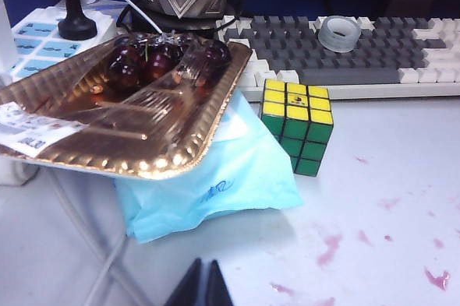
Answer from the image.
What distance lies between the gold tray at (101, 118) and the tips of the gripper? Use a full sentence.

The gold tray at (101, 118) lies roughly 12.2 centimeters from the fingertips.

